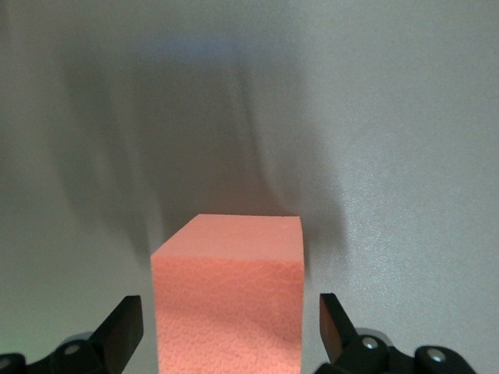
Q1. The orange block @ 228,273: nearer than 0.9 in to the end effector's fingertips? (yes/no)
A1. No

